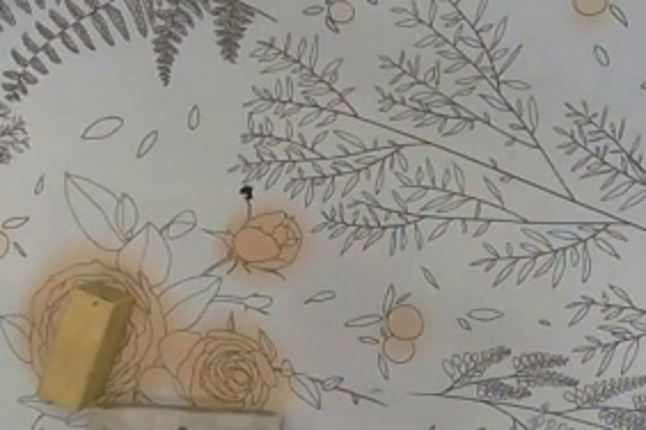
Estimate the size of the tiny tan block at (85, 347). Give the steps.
Real span ≈ 3.4 cm
Edge pixels: (64, 408), (107, 287)
Span in pixels = √((107 − 64)² + (408 − 287)²) = 128 px
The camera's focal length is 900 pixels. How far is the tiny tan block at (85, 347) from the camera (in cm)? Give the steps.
Depth = focal length × real span ÷ span in pixels = 900 × 3.4 ÷ 128 = 23.9 cm
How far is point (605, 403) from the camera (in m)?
0.247
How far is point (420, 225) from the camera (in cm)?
24.7
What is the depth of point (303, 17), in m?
0.243
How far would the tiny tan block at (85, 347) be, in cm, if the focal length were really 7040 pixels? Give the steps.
Depth = focal length × real span ÷ span in pixels = 7040 × 3.4 ÷ 128 = 187.0 cm
